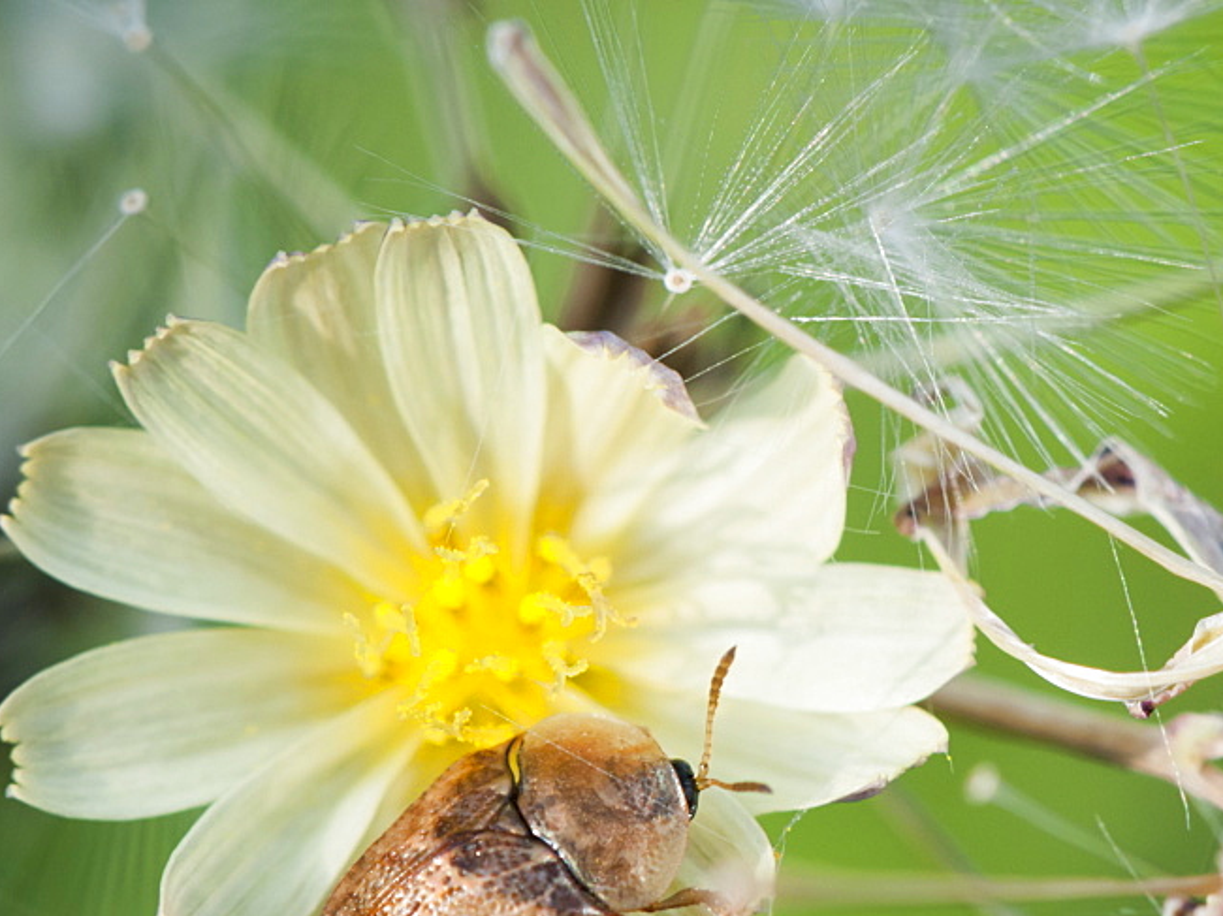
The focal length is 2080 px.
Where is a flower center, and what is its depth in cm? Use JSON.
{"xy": [484, 629], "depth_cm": 3.1}
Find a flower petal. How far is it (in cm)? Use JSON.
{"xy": [166, 719], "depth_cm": 2.9}
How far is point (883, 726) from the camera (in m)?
0.028
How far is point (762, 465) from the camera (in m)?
0.029
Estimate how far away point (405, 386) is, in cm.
2.9
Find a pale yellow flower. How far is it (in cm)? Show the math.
Location: (444, 584)
Opposite edges: (46, 568), (934, 576)
Apparent span = √((934 - 46)² + (576 - 568)²) = 888 px
Actual span ≈ 1.2 cm
Distance = focal length × actual span / apparent span = 2080 × 1.2 / 888 = 2.8 cm
